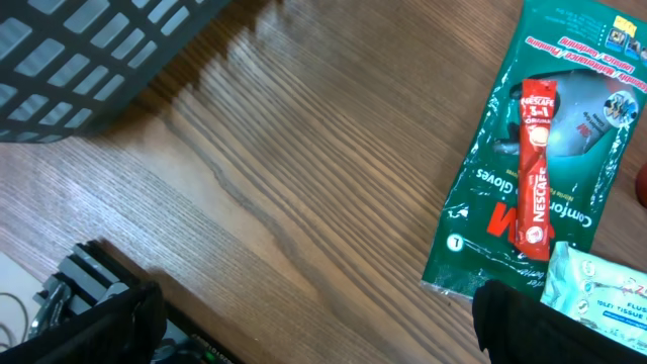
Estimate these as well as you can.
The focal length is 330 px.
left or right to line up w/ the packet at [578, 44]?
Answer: right
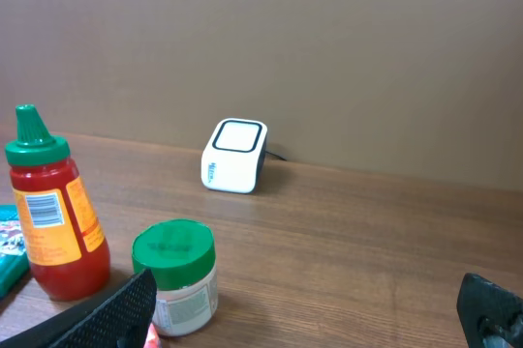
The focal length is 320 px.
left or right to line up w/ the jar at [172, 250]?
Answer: left
